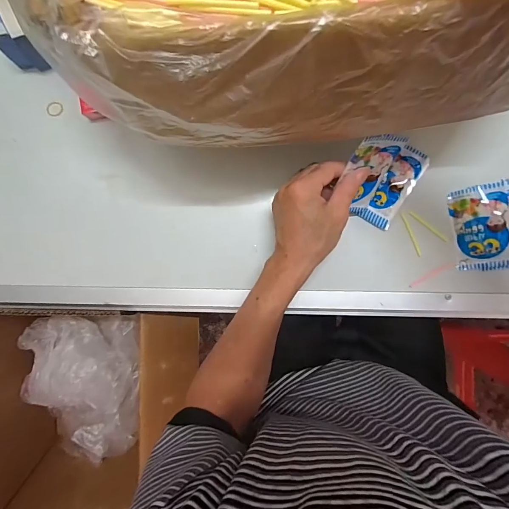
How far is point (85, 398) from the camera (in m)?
0.577
